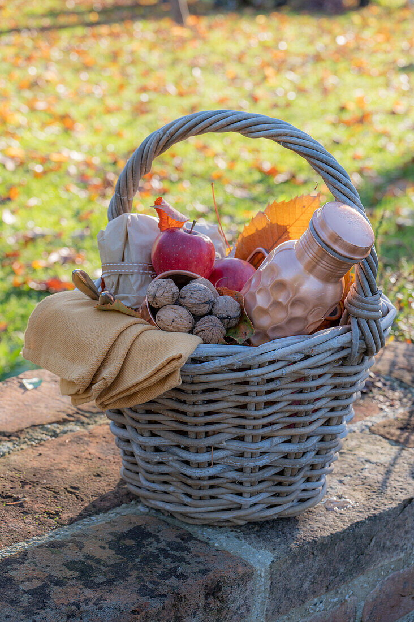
[request] Report the depth value at the red apple @ (183, 252).
(a) 201.1cm
(b) 97.7cm
[reply] b
[request] Give the 3D distance separating the spot at (98, 361) and the bottle cap @ (344, 230).
(a) 28.9cm
(b) 52.3cm
[reply] a
[request] depth of the copper thermos bottle @ (306, 274)
(a) 155.1cm
(b) 90.6cm
(c) 53.0cm
[reply] b
